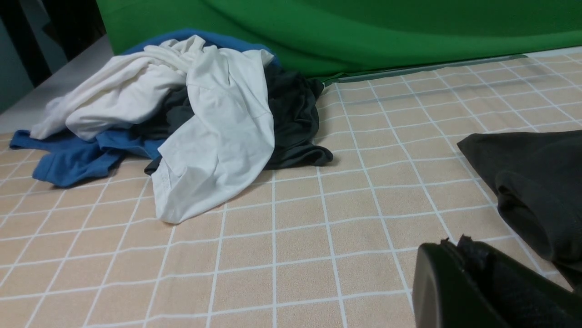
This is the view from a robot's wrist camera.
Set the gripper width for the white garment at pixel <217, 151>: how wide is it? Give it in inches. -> 4.1 inches
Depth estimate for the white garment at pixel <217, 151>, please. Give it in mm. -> 424 millimeters
